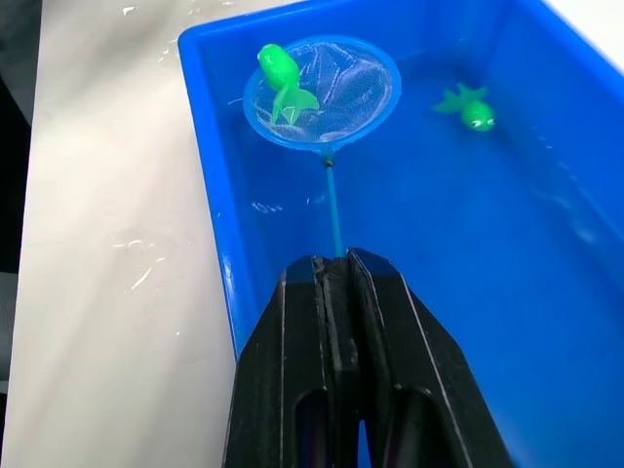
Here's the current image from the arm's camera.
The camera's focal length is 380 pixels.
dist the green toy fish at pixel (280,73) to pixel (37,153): 21 cm.
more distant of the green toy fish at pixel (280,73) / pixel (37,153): Pixel (37,153).
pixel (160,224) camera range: 23 cm.
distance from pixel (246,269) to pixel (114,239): 13 cm.
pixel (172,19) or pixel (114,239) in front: Pixel (114,239).
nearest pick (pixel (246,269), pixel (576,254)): Pixel (246,269).
